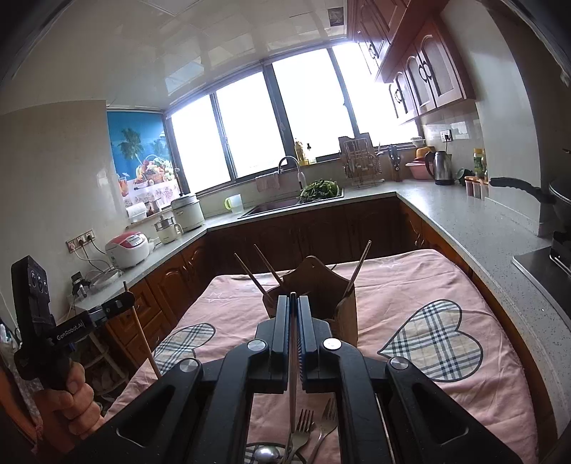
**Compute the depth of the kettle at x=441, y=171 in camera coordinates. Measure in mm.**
Roughly 1110 mm.

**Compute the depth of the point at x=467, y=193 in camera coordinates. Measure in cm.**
Roughly 82.3 cm.

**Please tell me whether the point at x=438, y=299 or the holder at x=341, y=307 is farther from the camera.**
The point at x=438, y=299 is further away.

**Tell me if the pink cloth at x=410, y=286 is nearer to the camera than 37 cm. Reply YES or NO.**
NO

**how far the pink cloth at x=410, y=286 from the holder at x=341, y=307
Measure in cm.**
approx 28.8 cm

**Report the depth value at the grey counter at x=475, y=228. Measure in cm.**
About 51.7 cm.

